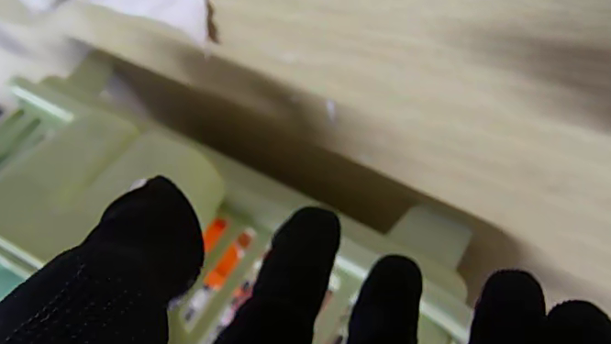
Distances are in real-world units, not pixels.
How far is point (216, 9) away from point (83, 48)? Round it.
About 9 in.

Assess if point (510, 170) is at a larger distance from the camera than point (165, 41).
no

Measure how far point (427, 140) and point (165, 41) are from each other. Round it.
They're about 7 in apart.

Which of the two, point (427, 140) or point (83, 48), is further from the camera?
Point (83, 48), I'd say.

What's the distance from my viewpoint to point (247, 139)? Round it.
It's roughly 16 in from the lens.

